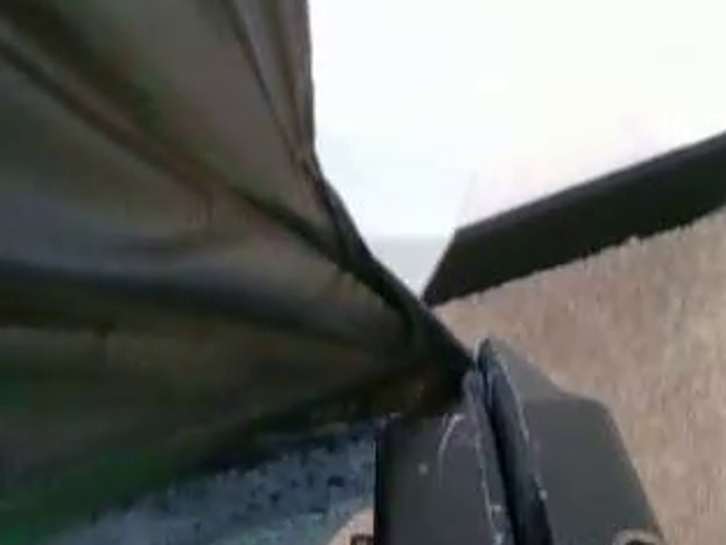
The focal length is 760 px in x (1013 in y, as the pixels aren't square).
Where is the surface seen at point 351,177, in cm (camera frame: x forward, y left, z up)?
(59.4, 0.9, 5.4)

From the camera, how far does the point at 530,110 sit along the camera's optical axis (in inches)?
21.92

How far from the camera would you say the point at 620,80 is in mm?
540

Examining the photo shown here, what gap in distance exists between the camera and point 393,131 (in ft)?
1.878

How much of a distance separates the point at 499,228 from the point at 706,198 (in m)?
0.160

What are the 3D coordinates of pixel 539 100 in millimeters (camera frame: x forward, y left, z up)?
(553, -128, 92)

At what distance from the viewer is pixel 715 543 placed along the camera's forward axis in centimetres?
45.1

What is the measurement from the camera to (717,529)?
45.6cm

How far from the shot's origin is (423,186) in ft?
1.969

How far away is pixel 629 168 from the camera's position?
0.579 m

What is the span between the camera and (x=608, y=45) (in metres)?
0.526

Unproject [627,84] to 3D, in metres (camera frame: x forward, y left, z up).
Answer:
(0.541, -0.189, 0.100)

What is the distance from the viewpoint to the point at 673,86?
1.768 ft
